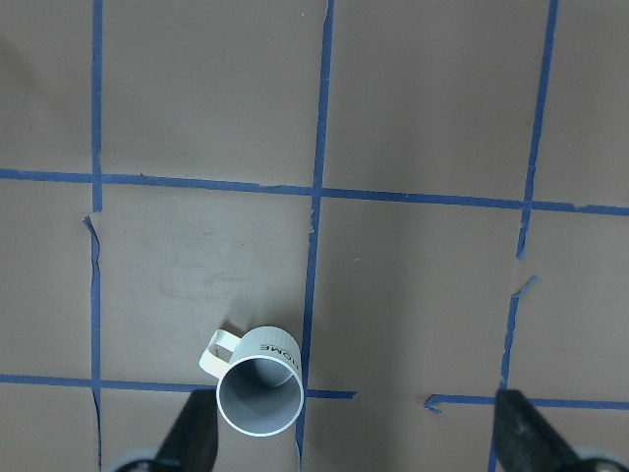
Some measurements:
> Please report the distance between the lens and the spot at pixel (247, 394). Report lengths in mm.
500mm
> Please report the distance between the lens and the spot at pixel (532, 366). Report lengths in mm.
547mm
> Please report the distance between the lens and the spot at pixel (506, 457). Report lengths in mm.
136mm
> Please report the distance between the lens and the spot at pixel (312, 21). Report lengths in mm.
483mm
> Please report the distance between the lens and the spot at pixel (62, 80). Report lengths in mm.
481mm
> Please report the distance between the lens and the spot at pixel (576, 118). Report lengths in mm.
509mm
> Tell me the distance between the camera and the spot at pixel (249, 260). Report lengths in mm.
516mm
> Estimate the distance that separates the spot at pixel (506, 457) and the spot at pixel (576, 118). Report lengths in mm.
483mm
